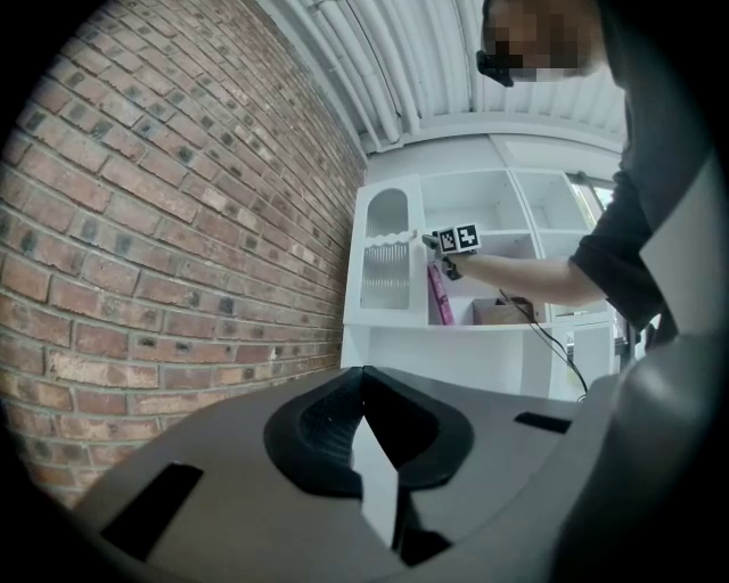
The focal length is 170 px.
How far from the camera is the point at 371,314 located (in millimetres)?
589

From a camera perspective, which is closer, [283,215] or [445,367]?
[283,215]

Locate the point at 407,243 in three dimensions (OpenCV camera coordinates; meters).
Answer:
(0.161, -0.164, 0.609)

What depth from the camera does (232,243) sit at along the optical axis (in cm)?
36.5

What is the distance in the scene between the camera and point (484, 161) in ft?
2.98

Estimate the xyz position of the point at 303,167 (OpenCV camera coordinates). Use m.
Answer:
(-0.240, -0.482, 0.590)

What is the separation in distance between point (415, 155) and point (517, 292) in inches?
53.79

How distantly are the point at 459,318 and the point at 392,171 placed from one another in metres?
1.17

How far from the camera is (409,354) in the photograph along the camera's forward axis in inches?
29.43

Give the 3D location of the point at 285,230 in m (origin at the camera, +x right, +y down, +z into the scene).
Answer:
(-0.258, -0.190, 0.527)

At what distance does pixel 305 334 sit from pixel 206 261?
1.337 ft

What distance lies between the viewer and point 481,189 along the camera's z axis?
2.147 feet

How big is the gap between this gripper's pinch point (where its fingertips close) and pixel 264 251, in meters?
0.48

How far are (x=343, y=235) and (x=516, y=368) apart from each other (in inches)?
40.95

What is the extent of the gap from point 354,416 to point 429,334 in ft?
2.37

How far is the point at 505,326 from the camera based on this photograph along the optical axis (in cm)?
43.1

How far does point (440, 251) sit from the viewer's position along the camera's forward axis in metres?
0.45

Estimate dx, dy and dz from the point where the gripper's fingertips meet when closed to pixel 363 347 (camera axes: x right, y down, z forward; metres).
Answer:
(-0.005, 0.219, 0.641)

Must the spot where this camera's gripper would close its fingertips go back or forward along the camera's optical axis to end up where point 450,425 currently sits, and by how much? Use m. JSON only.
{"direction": "back", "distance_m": 0.061}

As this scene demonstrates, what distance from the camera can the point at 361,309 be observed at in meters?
0.61

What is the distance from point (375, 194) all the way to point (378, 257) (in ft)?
0.99

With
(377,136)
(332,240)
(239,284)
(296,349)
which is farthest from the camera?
(377,136)

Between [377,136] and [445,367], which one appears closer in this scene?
[445,367]

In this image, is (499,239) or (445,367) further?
(445,367)

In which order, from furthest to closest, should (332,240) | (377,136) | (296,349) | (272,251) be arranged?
(377,136) > (332,240) > (296,349) > (272,251)

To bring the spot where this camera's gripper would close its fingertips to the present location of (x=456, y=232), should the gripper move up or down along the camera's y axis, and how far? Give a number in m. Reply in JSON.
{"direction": "up", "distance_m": 0.182}

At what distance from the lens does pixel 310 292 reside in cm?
64.3
